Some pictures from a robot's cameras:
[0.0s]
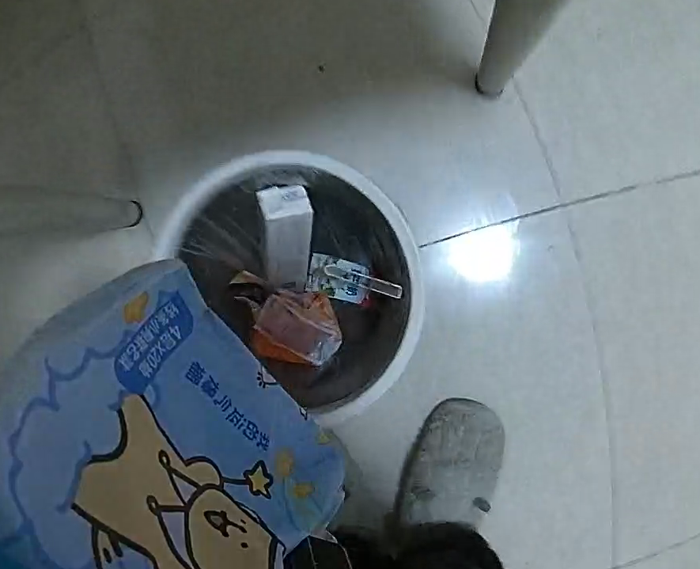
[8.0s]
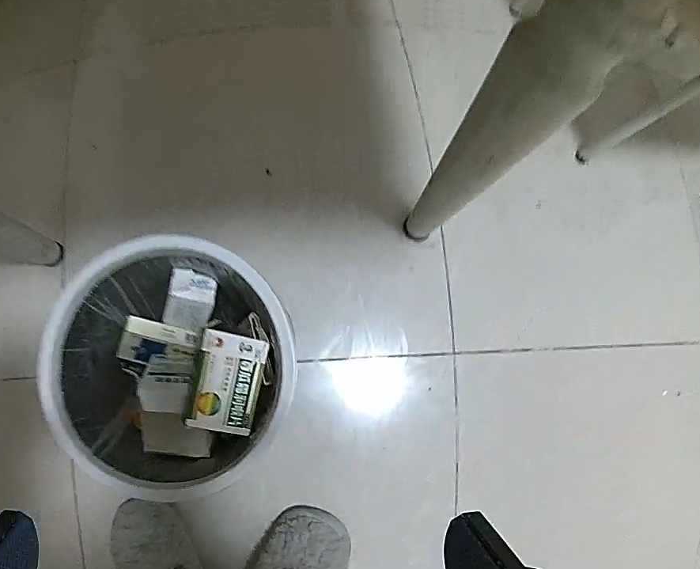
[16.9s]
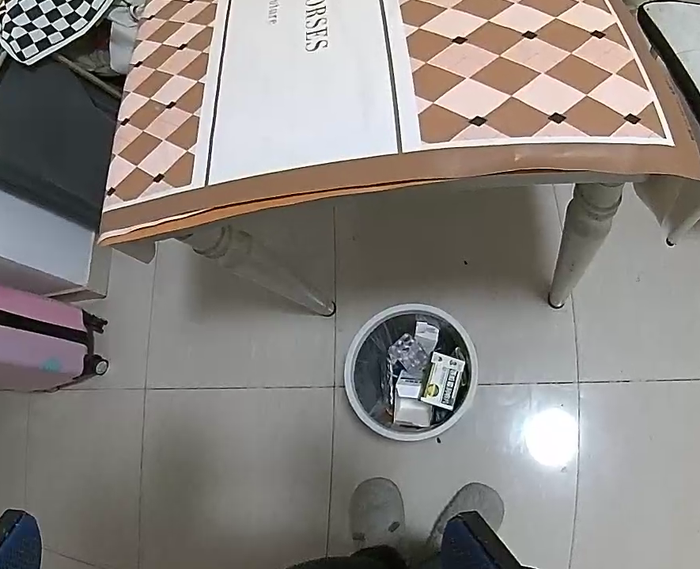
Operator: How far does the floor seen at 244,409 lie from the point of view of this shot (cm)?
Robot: 121.8 centimeters
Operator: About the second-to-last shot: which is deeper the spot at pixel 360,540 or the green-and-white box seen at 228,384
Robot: the spot at pixel 360,540
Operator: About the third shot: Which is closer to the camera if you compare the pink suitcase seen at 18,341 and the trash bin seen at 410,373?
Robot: the trash bin
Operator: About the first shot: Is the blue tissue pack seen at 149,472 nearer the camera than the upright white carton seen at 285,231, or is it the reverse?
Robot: the blue tissue pack
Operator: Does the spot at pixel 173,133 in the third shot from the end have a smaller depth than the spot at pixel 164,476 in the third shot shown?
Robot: yes
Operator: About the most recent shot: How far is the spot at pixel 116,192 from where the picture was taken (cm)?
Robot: 59.7 centimeters
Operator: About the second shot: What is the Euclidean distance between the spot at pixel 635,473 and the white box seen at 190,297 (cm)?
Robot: 78.2 centimeters
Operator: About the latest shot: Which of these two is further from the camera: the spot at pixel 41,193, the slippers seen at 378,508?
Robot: the spot at pixel 41,193
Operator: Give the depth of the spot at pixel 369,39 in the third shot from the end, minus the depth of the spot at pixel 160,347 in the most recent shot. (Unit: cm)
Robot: -69.6 centimeters
